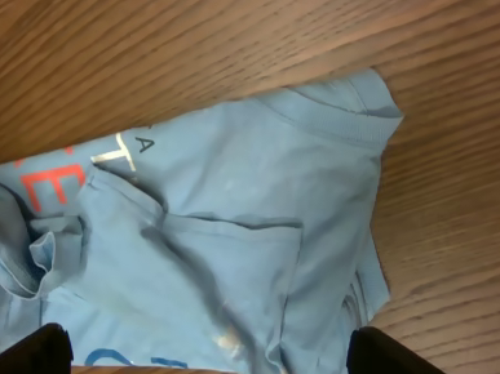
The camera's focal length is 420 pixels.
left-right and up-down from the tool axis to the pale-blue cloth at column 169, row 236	28 millimetres left / 80 millimetres down
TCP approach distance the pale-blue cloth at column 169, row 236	188 millimetres
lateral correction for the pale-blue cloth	28 millimetres left
